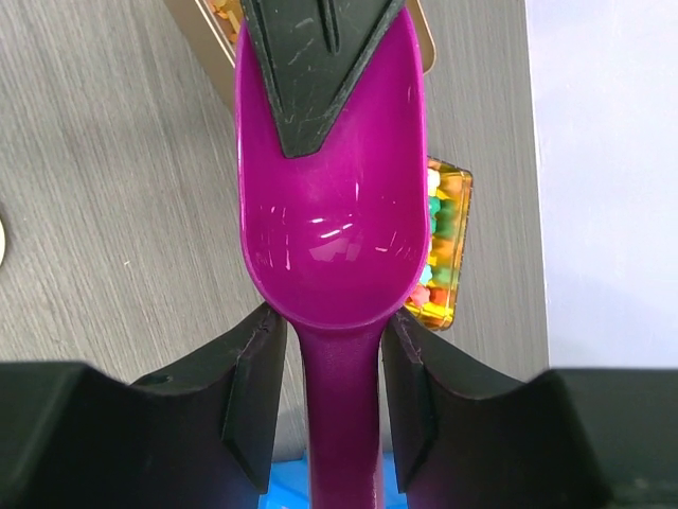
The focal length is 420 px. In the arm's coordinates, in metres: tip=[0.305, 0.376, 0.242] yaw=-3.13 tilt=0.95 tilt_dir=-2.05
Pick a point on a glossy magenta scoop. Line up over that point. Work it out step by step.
Glossy magenta scoop: pixel (335, 217)
Spot straight below the gripper: (185, 259)
Error right in the image ≈ -0.006 m, ignoring height (the point only appears right of the landing spot because of the viewpoint)
Error up in the image ≈ 0.031 m
Image right, in the arm's axes = (cos(yaw), sin(yaw)) = (cos(-3.13), sin(-3.13)) = (-1.000, -0.012)
Image up, in the arm's axes = (-sin(yaw), cos(yaw)) = (0.012, -1.000)
Move = error right * image right + error up * image up = -0.006 * (-1.000, -0.012) + 0.031 * (0.012, -1.000) = (0.006, -0.031) m
Target = tip + move = (0.305, 0.376) + (0.006, -0.031) = (0.311, 0.345) m
Distance to move = sqrt(0.006^2 + (-0.031)^2) = 0.032 m
Lined up already (within 0.02 m)? 0.032 >= 0.02, so no
